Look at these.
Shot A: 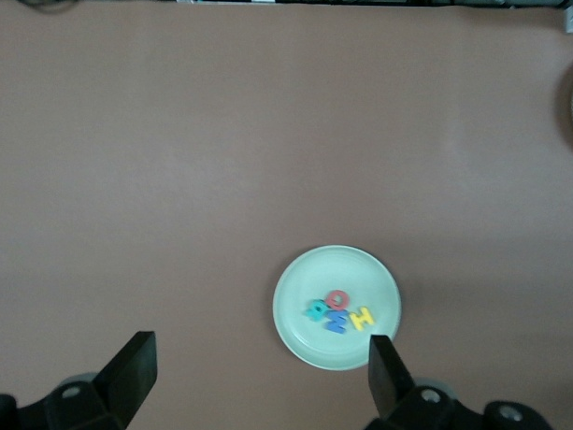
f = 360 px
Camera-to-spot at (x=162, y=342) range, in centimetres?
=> roughly 60.3 centimeters
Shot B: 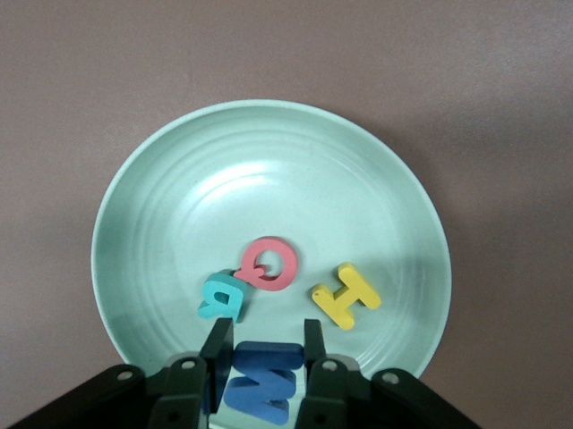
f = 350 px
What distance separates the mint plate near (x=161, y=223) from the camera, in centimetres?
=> roughly 21.2 centimeters
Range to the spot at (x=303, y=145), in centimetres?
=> roughly 19.0 centimeters
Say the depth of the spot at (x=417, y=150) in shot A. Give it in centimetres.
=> roughly 59.0 centimeters
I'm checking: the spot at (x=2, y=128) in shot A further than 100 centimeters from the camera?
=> no
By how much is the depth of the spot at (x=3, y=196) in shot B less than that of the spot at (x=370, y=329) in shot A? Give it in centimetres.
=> 36.4 centimeters
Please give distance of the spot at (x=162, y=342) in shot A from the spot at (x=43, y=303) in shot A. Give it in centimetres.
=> roughly 21.4 centimeters
